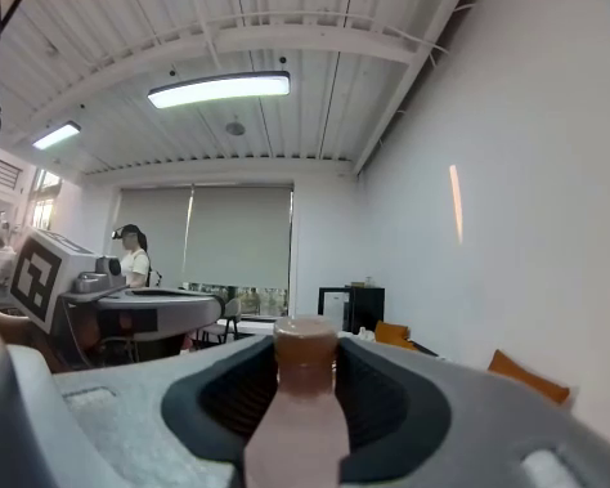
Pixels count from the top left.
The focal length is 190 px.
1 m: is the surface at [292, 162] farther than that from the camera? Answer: yes
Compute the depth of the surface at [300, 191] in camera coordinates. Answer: about 3.02 m
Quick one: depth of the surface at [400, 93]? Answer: about 1.36 m
